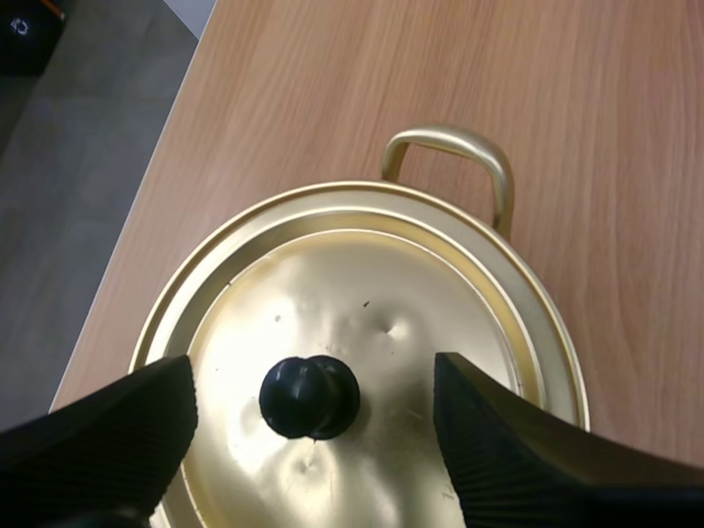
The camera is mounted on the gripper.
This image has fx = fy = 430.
the black knob at pixel (309, 397) physical width:
0.023 meters
the black knob at pixel (309, 397) vs the lid at pixel (363, 319) nearer:
the black knob
